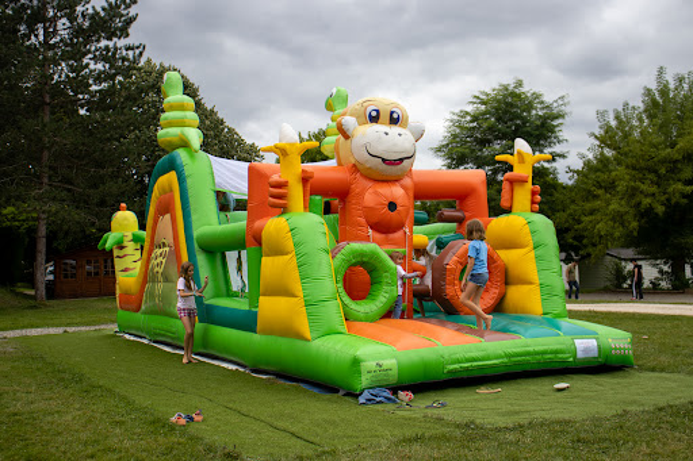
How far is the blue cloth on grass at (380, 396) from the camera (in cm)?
539.5
